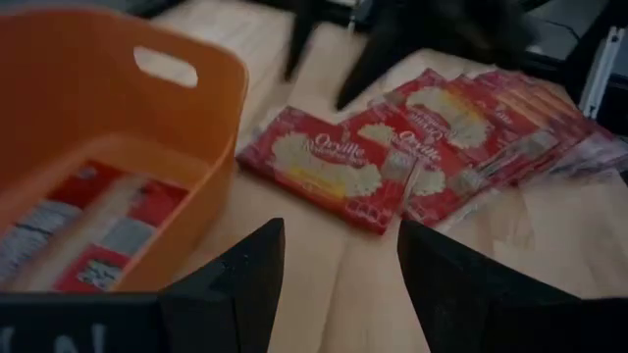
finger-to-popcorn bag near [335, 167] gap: 204mm
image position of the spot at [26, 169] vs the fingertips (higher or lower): higher
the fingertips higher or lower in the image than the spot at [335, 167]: lower
